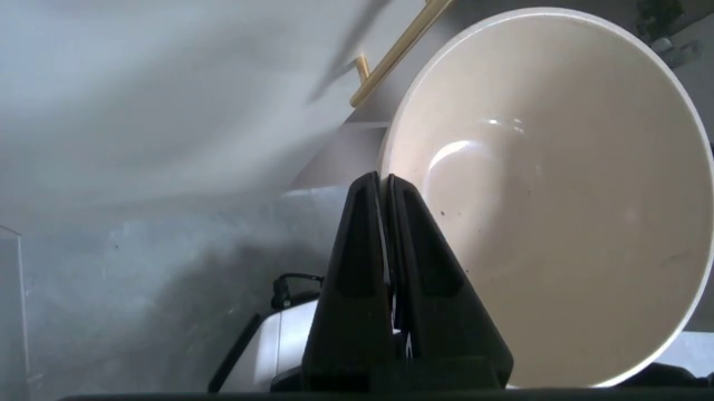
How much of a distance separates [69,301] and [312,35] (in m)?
0.668

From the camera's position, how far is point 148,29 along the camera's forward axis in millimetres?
220

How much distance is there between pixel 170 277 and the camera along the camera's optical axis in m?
0.719

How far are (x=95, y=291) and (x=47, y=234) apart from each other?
0.425ft

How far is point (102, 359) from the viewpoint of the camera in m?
0.638

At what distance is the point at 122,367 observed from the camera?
649mm

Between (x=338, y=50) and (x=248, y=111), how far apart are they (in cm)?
11.4

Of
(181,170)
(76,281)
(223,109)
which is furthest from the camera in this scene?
(76,281)

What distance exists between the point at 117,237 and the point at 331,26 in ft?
2.113

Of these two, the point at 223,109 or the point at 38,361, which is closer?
the point at 223,109

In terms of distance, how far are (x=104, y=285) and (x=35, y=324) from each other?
4.31 inches

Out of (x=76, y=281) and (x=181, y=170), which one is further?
(x=76, y=281)

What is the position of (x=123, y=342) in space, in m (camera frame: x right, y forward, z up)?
(-0.424, 0.657, -0.251)

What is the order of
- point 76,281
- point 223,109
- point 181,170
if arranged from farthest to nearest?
1. point 76,281
2. point 181,170
3. point 223,109

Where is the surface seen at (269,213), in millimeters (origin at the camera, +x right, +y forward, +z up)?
(-202, 852, -19)

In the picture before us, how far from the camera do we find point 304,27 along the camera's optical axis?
0.837 feet

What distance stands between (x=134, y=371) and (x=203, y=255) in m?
0.238

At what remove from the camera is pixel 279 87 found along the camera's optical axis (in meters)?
0.324

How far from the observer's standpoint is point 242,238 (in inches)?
31.76

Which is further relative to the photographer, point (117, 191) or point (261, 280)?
point (261, 280)

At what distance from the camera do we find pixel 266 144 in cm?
44.4

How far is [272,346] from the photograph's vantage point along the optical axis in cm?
54.8

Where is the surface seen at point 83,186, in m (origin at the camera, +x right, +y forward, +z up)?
(-0.324, 0.429, 0.022)
